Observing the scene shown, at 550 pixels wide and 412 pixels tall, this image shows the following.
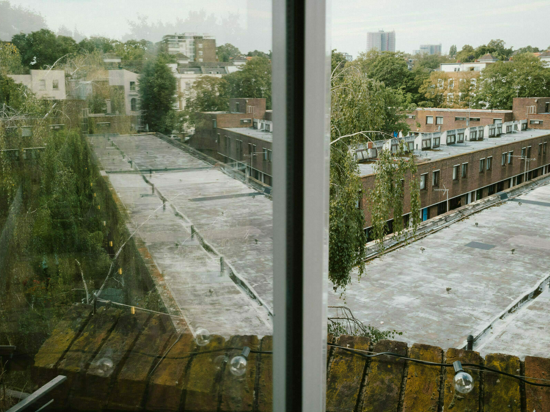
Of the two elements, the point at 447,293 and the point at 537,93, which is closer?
the point at 537,93

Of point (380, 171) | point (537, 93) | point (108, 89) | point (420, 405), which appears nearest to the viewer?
point (108, 89)

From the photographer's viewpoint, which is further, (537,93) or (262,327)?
(537,93)

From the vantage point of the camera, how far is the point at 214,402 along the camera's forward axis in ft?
2.54

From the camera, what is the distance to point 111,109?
690 millimetres

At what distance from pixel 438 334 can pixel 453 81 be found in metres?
3.62

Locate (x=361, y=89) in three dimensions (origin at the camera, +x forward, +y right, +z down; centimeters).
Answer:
(267, 51, -69)

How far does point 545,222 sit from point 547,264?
110 cm

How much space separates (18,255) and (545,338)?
6.99 m

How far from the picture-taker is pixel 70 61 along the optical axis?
664 mm

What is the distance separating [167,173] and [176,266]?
0.15 metres

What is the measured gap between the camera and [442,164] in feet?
23.0

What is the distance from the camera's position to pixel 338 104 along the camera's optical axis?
2.72 metres

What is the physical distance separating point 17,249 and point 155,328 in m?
0.24

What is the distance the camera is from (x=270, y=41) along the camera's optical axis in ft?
2.32

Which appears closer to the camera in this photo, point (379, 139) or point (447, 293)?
point (379, 139)

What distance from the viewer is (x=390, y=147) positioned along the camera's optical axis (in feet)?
8.49

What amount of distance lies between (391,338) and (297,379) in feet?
17.5

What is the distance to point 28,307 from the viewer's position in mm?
676

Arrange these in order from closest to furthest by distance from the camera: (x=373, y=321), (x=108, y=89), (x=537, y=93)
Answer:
(x=108, y=89), (x=537, y=93), (x=373, y=321)

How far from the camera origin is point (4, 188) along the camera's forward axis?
0.67m

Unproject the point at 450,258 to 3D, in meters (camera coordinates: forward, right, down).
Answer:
(8.88, 3.42, 1.02)

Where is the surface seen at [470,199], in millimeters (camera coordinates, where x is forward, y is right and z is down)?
(9100, 3902, -121)
